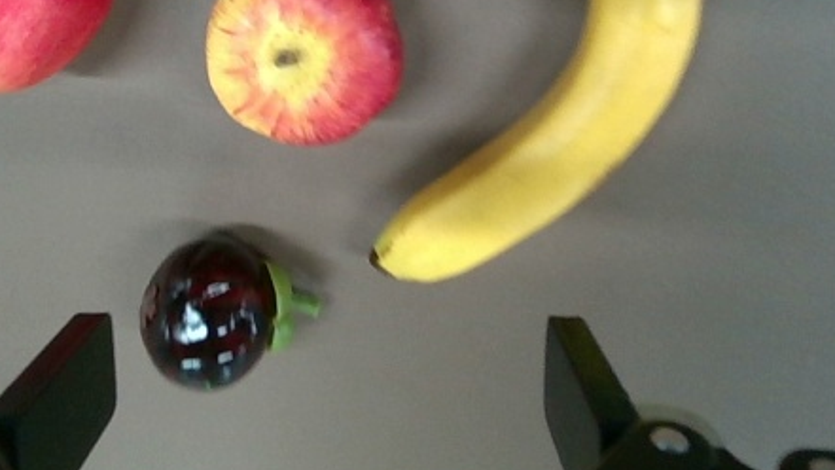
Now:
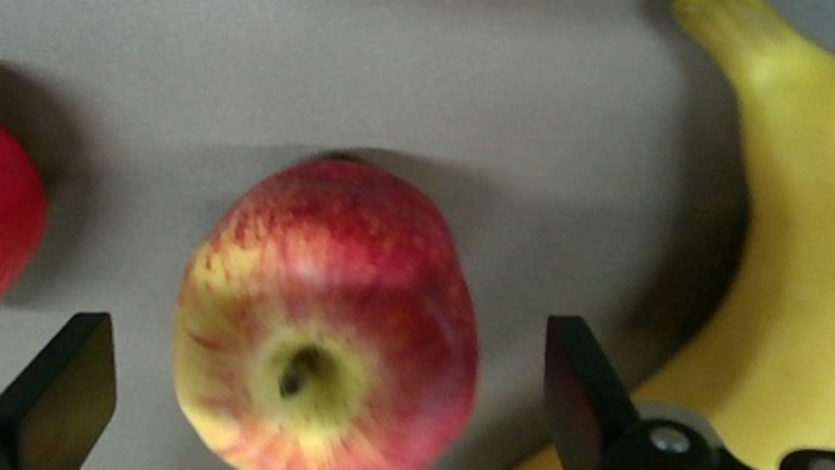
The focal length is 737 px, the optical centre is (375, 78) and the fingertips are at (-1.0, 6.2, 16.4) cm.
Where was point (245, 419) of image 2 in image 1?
[253, 83]
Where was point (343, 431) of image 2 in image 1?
[314, 92]
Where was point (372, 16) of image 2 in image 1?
out of view
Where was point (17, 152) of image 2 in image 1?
out of view
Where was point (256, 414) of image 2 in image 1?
[260, 80]
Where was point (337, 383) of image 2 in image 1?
[310, 64]
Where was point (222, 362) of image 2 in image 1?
[240, 44]
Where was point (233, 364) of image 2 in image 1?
[247, 45]
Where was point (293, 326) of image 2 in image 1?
[284, 22]
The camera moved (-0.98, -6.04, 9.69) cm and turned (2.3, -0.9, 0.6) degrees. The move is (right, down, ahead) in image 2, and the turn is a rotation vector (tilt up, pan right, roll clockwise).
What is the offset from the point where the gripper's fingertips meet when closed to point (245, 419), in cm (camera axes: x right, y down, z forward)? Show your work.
Same point in image 1: (253, 83)
Lens distortion: small
Without the rotation = (253, 83) rotated by (-2.3, 0.9, -0.6) degrees = (265, 114)
Shift in y = 114 - 419 = -305 px
Pixels from centre = 114 - 78 = 36 px
Depth = (focal length * move down - pixels from centre * move ahead) / shift = (737 * (-6.04) - 36 * 9.69) / (-305) = (-4451.48 - 348.84) / (-305) = -4800.32 / (-305) = 15.7 cm
Right of the camera = (x - centre x) * depth / focal length = (245 - 375) * 15.7 / 737 = -2.8 cm
Down from the camera = (y - centre y) * depth / focal length = (419 - 78) * 15.7 / 737 = 7.3 cm
Offset = (right, down, depth) - fingertips = (-2.8, 7.3, 15.7) - (-1.0, 6.2, 16.4) = (-1.8, 1.1, -0.7) cm
Is that point where the fingertips would close? maybe
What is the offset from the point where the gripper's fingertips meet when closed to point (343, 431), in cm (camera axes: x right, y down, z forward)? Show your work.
Same point in image 1: (314, 92)
Lens distortion: small
Without the rotation = (314, 92) rotated by (-2.3, 0.9, -0.6) degrees = (326, 122)
Shift in y = 122 - 431 = -309 px
Pixels from centre = 122 - 78 = 44 px
Depth = (focal length * move down - pixels from centre * move ahead) / shift = (737 * (-6.04) - 44 * 9.69) / (-309) = (-4451.48 - 426.36) / (-309) = -4877.84 / (-309) = 15.8 cm
Right of the camera = (x - centre x) * depth / focal length = (343 - 375) * 15.8 / 737 = -0.7 cm
Down from the camera = (y - centre y) * depth / focal length = (431 - 78) * 15.8 / 737 = 7.6 cm
Offset = (right, down, depth) - fingertips = (-0.7, 7.6, 15.8) - (-1.0, 6.2, 16.4) = (0.3, 1.4, -0.6) cm
Is that point where the fingertips would close? maybe
